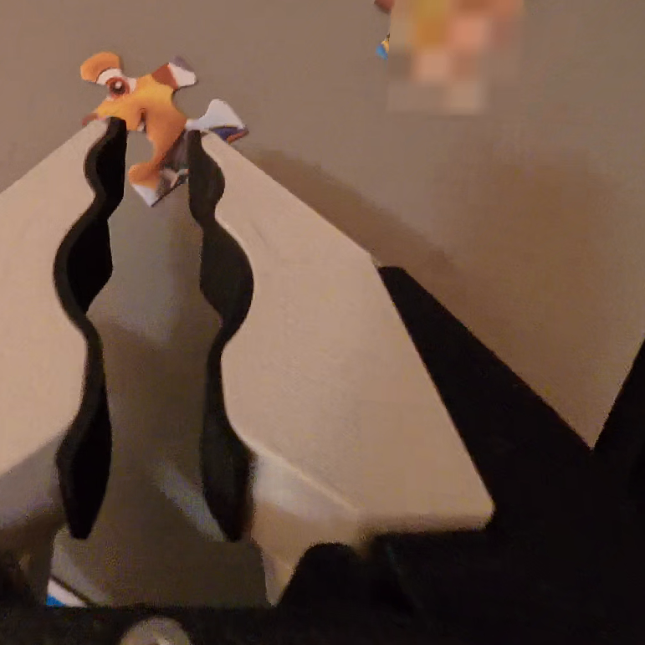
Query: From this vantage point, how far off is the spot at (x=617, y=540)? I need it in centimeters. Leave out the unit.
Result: 7.5
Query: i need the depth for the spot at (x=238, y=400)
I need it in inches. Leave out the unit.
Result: 3.1
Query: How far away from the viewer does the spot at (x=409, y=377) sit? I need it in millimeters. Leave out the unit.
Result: 85
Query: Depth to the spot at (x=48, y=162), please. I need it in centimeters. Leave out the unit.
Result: 10.8
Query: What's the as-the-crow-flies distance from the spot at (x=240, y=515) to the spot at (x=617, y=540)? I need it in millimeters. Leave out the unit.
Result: 37
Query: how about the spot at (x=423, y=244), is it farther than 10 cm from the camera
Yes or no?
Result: yes
